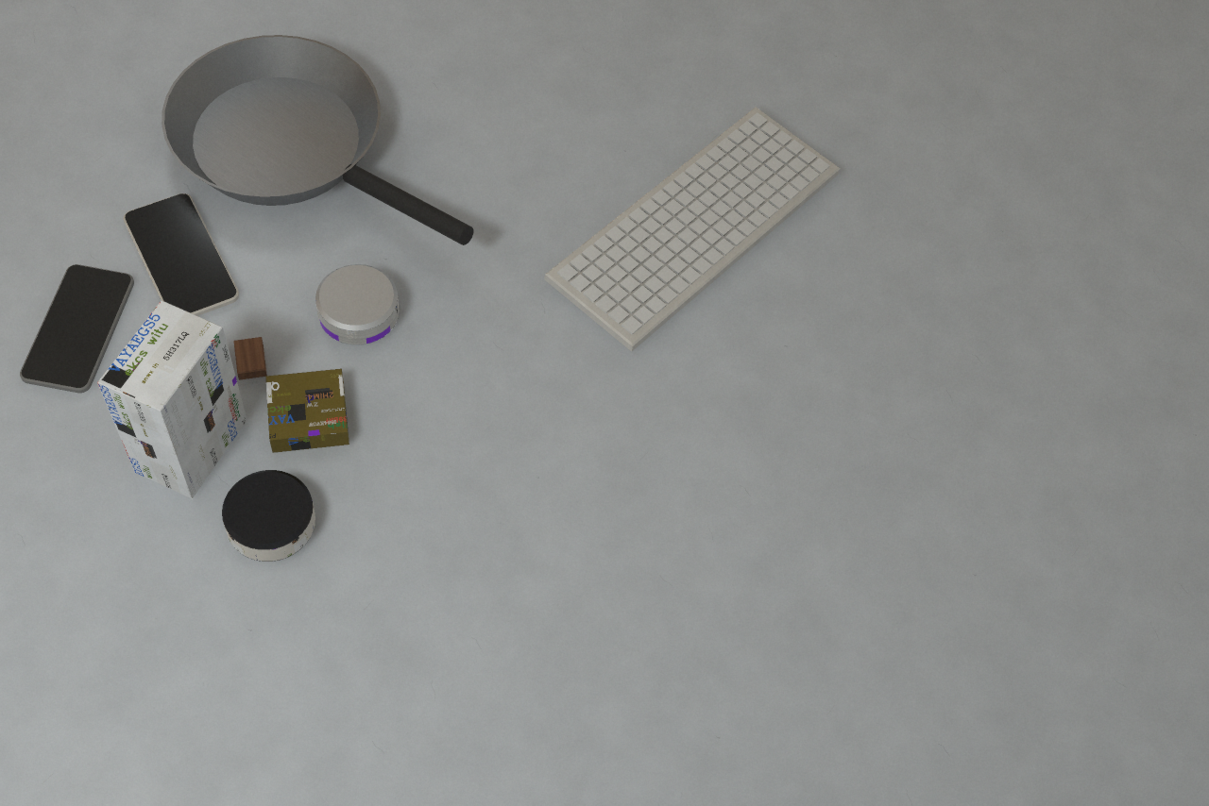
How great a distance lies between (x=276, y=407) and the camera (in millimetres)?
1440

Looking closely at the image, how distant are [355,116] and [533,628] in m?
0.661

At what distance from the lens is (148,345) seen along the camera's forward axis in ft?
4.264

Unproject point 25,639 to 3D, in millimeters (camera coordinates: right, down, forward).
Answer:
(-531, 217, 1324)

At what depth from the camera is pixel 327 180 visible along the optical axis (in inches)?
61.81

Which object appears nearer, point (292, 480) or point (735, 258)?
point (292, 480)

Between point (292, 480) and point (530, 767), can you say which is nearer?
point (530, 767)

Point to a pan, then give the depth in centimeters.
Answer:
[283, 125], 165.8 centimeters

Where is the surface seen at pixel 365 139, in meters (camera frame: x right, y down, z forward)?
(-0.271, -0.299, 1.635)

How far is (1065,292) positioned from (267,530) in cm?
91.2

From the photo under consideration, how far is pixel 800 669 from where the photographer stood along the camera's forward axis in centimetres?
136.8

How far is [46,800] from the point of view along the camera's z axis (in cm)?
125.1

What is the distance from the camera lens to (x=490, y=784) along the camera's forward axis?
4.227 ft

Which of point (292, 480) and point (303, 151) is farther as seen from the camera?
point (303, 151)

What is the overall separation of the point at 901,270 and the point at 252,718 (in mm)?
846

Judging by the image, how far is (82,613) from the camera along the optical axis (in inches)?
52.79

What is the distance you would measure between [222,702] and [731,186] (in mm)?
790

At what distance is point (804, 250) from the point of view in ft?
5.344

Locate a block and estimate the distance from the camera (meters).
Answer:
[250,358], 1.482 meters
